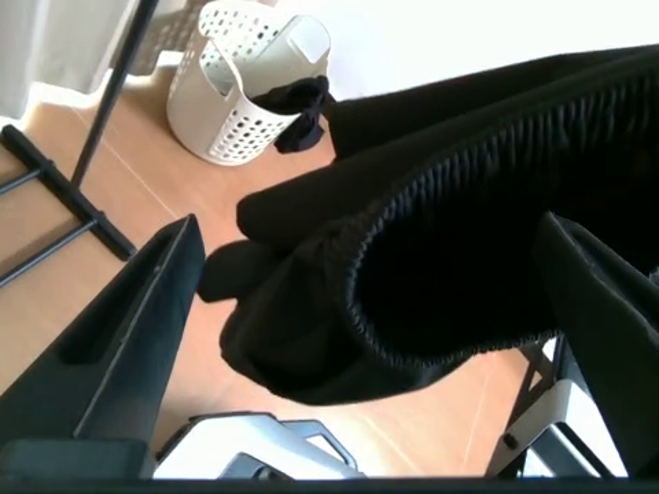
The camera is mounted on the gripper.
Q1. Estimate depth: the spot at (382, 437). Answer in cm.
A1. Approximately 135.4 cm.

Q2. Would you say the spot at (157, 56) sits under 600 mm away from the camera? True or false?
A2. False.

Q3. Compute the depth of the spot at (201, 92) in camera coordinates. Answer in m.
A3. Roughly 1.133 m.

